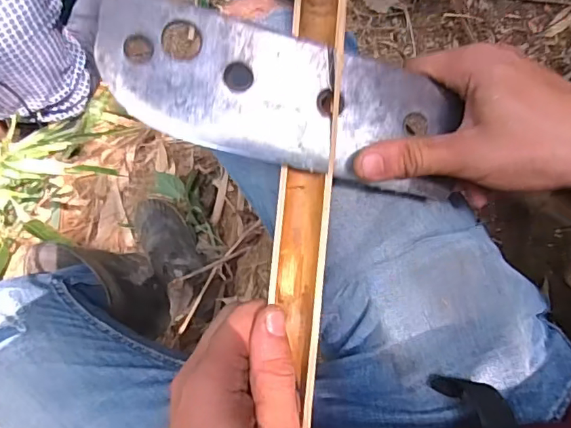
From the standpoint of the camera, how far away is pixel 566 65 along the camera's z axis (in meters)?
0.580

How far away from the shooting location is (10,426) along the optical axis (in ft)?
1.425

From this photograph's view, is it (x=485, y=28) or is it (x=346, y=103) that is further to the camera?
(x=485, y=28)

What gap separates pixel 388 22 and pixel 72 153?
3.423 feet

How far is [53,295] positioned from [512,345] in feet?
1.288

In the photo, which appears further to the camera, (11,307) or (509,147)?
(11,307)

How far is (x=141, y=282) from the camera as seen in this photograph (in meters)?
0.665

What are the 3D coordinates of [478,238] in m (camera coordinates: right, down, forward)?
(0.123, 0.015, 0.319)

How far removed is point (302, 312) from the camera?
0.937 feet

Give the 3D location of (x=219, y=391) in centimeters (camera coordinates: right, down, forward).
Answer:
(-3.1, 8.2, 24.2)

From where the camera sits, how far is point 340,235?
0.321 meters

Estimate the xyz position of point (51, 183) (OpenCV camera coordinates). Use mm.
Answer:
(-649, -86, 1425)

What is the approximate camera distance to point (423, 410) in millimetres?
344

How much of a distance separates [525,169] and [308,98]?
120 millimetres

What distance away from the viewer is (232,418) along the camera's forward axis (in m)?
0.238

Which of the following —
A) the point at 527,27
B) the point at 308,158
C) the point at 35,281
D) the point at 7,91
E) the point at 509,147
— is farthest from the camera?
the point at 7,91

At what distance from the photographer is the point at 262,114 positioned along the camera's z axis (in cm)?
27.6

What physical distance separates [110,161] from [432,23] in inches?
34.10

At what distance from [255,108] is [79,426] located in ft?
1.008

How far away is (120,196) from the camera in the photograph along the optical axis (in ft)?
3.556

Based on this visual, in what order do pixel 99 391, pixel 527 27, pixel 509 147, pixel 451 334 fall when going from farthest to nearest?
1. pixel 527 27
2. pixel 99 391
3. pixel 451 334
4. pixel 509 147

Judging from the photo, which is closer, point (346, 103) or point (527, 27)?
point (346, 103)

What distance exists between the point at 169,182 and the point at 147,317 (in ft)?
1.130
